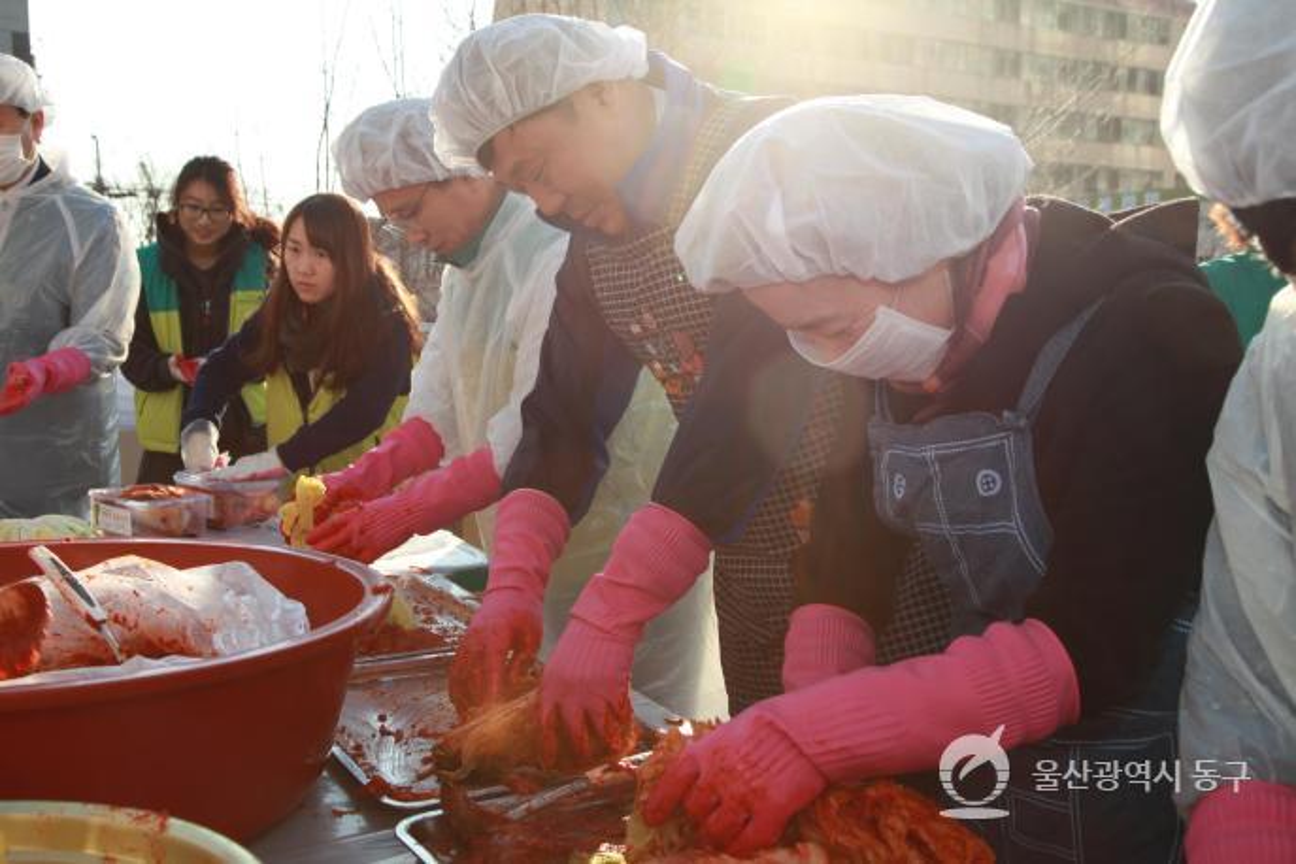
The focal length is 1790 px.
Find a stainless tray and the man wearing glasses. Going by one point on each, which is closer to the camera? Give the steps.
Stainless tray: pixel (395, 727), depth ≈ 190.6 cm
Man wearing glasses: pixel (489, 400), depth ≈ 277.7 cm
Compare the depths: 190.6 < 277.7
Closer: stainless tray
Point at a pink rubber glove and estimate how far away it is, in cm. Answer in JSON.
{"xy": [866, 729], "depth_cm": 153.3}
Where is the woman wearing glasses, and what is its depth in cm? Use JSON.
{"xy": [199, 308], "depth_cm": 400.9}
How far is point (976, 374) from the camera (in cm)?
164.9
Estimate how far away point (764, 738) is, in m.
1.55
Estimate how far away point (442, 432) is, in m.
2.90
